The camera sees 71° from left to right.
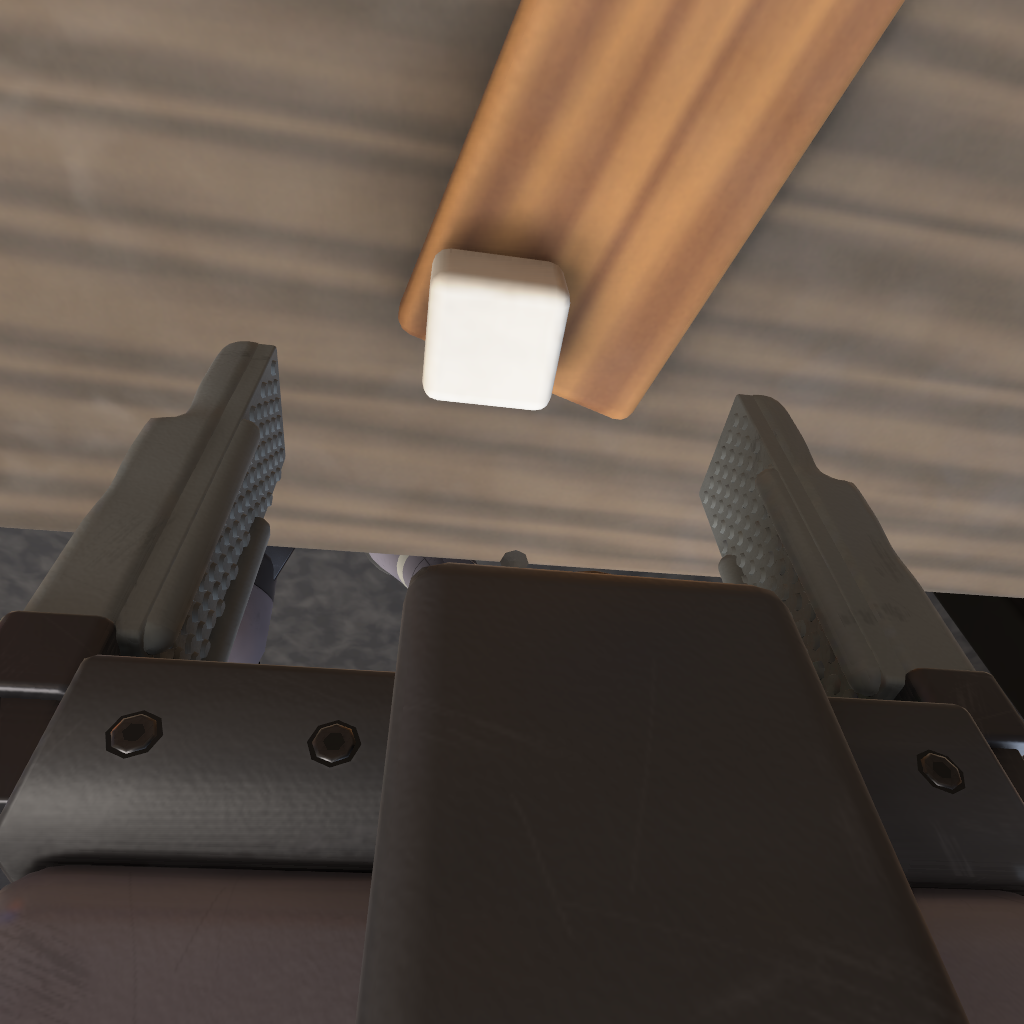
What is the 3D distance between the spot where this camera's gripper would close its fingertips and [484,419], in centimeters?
12.0

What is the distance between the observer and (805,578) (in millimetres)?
114

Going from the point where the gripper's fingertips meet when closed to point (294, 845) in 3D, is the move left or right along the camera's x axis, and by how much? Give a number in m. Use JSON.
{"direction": "left", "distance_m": 0.017}

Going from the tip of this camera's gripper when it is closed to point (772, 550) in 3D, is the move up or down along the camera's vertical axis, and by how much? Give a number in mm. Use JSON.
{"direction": "down", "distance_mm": 26}

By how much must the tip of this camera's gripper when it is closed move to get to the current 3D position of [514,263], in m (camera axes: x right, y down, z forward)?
(0.002, -0.054, 0.054)

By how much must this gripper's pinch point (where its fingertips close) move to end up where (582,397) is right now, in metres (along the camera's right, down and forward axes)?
(0.026, -0.021, 0.094)

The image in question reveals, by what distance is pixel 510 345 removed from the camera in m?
0.208

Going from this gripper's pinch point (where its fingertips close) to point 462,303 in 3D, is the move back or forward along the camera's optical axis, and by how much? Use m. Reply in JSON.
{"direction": "forward", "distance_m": 0.042}

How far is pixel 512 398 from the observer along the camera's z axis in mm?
218

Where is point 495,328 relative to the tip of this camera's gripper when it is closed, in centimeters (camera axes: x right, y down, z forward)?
(-0.3, -3.3, 4.7)

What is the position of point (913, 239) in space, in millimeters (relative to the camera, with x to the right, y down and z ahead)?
(134, -91, 240)

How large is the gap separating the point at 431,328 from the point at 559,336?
1.45 inches

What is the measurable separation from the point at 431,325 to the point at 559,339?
0.037m

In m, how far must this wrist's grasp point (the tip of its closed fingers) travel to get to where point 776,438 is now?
0.056

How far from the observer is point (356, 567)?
136.2 cm

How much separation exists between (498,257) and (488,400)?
4.2cm

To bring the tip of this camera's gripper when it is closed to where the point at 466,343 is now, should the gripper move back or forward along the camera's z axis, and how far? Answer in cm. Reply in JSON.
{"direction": "forward", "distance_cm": 4.9}

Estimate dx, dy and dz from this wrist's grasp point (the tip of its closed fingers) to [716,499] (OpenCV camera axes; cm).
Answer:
(4.7, 1.6, 0.2)

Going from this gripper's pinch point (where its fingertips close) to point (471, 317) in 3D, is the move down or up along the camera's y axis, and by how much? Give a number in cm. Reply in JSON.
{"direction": "up", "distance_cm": 3.6}

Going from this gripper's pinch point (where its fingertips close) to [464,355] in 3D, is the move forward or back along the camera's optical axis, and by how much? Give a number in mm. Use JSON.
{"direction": "forward", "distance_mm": 52}
